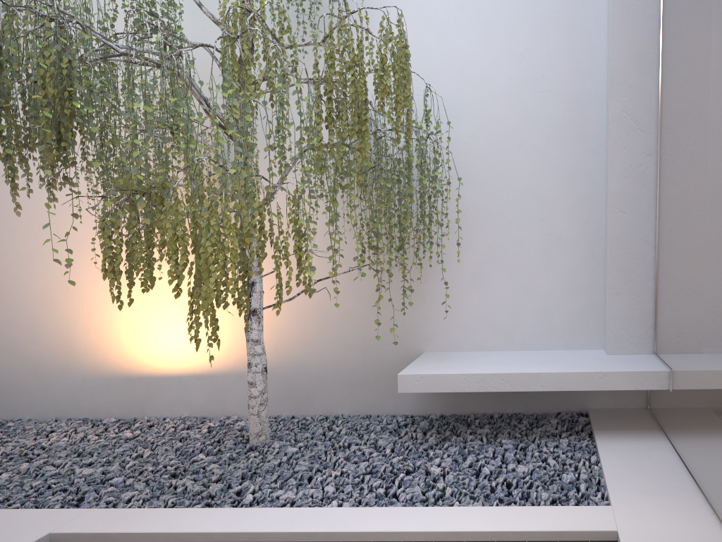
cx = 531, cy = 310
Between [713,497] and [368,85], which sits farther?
[368,85]

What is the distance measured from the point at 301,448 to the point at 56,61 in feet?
6.81

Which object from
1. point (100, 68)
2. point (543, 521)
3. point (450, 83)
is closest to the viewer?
point (543, 521)

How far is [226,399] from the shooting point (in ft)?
12.9

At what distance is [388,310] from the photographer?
12.6 feet

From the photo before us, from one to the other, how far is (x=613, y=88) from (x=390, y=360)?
2.16 m

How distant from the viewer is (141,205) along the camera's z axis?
7.86 feet

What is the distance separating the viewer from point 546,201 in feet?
12.2

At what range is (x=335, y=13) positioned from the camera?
366 centimetres

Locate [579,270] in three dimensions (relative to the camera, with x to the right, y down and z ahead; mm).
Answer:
(321, -257, 3767)

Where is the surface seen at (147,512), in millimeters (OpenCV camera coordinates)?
(-1537, 821, 2416)

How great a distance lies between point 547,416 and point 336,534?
1766mm

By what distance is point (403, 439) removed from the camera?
3.40 meters

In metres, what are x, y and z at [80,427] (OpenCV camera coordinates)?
(-2.88, 0.75, 3.83)

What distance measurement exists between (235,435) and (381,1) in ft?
9.04

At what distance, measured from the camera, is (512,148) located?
12.2ft

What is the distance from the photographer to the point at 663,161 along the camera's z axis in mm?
3332

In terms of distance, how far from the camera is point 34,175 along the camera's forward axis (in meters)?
3.83

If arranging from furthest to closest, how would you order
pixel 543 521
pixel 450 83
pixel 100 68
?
pixel 450 83, pixel 100 68, pixel 543 521

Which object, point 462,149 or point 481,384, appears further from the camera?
point 462,149

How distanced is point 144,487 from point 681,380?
2.59 meters

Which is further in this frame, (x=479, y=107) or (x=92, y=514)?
(x=479, y=107)

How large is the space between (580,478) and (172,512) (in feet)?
5.67
